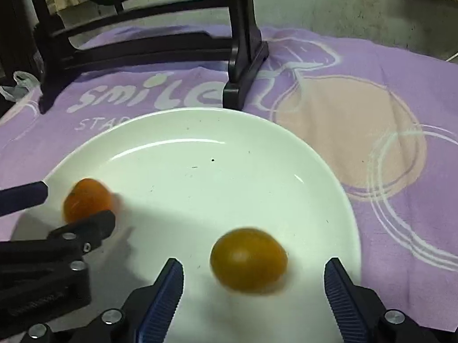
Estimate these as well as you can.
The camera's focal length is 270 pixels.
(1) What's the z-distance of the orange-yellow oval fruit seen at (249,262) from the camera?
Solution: The range from the camera to the orange-yellow oval fruit seen at (249,262) is 13.9cm.
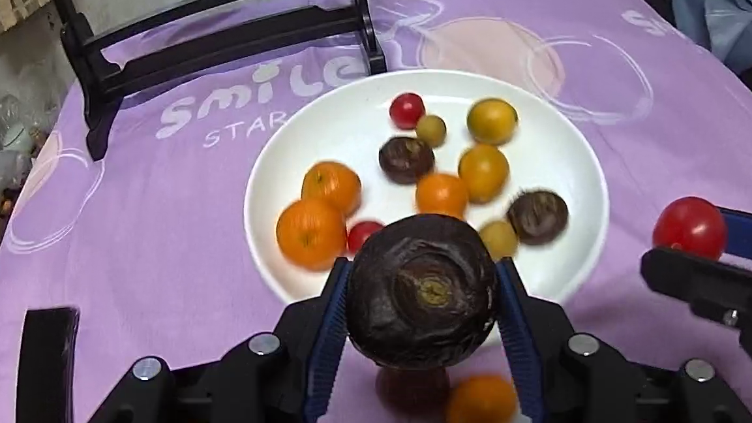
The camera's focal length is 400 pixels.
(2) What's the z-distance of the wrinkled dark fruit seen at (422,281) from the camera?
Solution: The range from the camera to the wrinkled dark fruit seen at (422,281) is 10.5cm.
